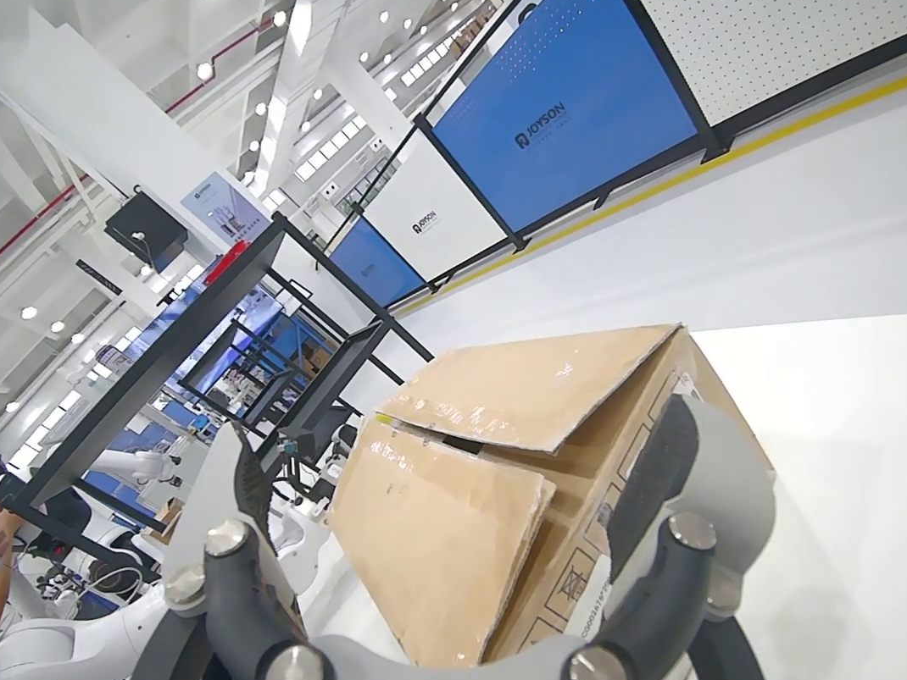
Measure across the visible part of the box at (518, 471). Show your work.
True size ≈ 25.0 cm
Opposite edges: (382, 612), (659, 326)
Size in pixels = sqrt((659 - 382)^2 + (612 - 326)^2) = 398 px
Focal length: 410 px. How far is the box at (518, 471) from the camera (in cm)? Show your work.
Distance = focal length * true size / size in pixels = 410 * 25.0 / 398 = 25.8 cm
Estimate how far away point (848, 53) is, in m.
1.443
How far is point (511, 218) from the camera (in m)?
3.029
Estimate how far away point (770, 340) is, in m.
0.379
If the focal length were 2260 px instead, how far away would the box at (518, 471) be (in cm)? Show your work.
Distance = focal length * true size / size in pixels = 2260 * 25.0 / 398 = 142.0 cm
